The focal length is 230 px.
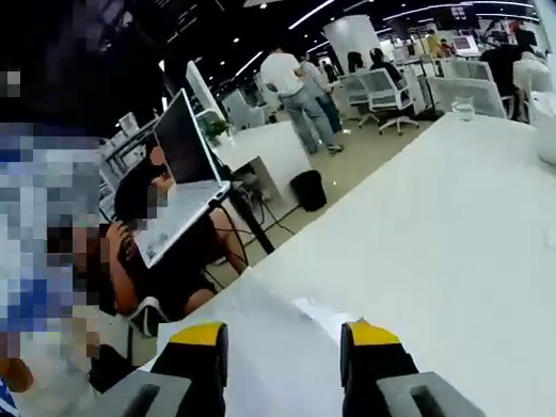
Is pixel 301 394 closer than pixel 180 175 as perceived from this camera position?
Yes

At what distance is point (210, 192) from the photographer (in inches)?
19.23

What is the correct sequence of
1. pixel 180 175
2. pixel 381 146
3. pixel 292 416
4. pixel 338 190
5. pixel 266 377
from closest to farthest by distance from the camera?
pixel 292 416, pixel 266 377, pixel 180 175, pixel 338 190, pixel 381 146

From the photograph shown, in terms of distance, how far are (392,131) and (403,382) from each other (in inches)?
130.38

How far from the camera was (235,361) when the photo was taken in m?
0.28

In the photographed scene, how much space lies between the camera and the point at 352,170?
229.9 centimetres

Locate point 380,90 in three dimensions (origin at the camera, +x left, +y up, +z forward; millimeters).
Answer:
(-1272, 1524, 2346)

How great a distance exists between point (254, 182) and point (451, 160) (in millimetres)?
1762

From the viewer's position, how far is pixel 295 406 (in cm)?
18.8

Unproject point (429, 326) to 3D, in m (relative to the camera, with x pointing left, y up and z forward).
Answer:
(-0.182, -0.139, 0.196)

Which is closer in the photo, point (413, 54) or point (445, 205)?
point (445, 205)

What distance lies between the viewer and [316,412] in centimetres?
17.3

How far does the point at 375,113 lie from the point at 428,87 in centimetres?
102.5

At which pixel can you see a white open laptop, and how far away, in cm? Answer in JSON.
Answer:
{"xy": [183, 205], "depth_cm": 53.9}

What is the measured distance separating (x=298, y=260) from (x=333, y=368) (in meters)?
0.22

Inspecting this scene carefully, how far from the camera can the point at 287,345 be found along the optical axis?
272 millimetres

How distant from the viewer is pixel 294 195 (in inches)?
81.47

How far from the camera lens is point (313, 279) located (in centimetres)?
35.5

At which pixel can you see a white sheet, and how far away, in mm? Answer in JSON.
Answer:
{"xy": [273, 390], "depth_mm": 217}
